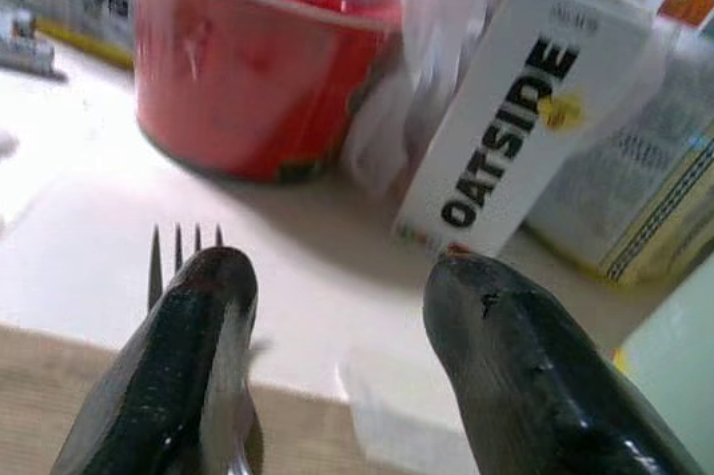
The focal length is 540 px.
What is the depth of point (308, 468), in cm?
13.8
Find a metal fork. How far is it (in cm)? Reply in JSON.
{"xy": [155, 278], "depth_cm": 18.0}
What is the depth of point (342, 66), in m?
0.216
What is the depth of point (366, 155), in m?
0.242
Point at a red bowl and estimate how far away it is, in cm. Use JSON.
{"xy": [251, 71], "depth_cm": 21.3}
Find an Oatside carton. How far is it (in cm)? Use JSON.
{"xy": [513, 138], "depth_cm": 19.7}
